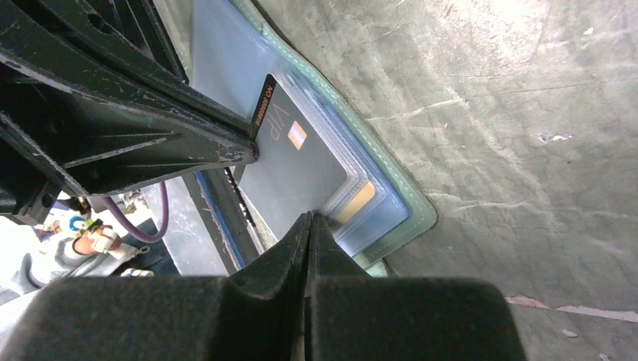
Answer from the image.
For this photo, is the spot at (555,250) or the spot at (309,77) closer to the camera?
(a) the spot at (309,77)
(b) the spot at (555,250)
(b) the spot at (555,250)
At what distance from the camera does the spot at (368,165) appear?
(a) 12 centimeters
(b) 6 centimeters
(a) 12 centimeters
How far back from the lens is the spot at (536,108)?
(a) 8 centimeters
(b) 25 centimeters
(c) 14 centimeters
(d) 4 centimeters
(a) 8 centimeters
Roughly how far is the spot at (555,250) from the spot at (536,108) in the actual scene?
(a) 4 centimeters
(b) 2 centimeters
(a) 4 centimeters
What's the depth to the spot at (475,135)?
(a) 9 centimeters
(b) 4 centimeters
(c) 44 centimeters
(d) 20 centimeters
(a) 9 centimeters
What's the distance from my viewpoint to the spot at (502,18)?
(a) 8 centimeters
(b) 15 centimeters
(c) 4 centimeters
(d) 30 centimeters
(a) 8 centimeters
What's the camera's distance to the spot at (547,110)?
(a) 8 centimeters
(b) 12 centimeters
(a) 8 centimeters
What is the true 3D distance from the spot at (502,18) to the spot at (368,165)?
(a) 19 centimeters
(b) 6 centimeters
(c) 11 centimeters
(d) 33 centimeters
(b) 6 centimeters
